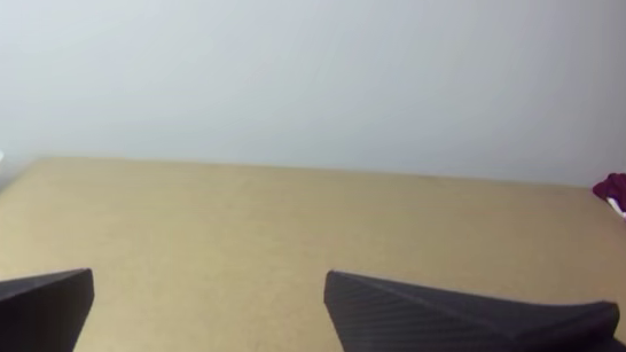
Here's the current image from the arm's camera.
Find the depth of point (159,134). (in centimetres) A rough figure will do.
63 centimetres.
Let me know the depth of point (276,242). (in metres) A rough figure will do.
0.37 metres.
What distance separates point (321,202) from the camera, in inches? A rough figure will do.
19 inches.
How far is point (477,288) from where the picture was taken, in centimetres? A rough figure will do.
35 centimetres.
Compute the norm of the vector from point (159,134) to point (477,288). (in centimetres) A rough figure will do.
54 centimetres.
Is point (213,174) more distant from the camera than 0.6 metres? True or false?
False.
